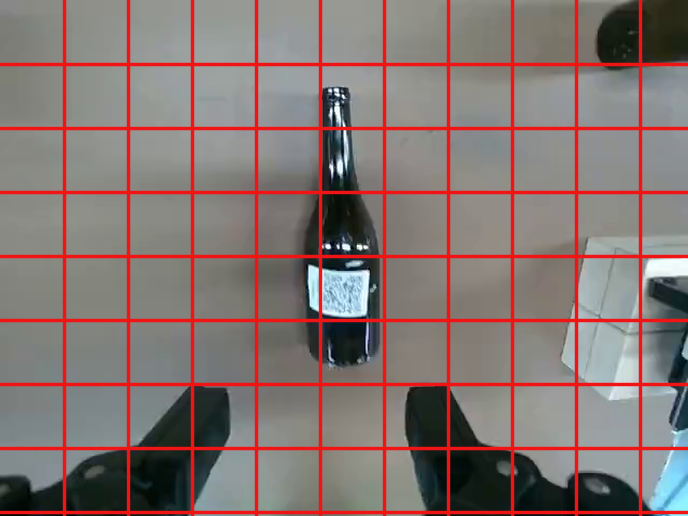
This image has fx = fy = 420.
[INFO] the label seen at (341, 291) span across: 0.064 metres.
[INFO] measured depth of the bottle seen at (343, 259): 0.429 metres.
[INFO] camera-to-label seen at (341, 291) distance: 0.433 metres.
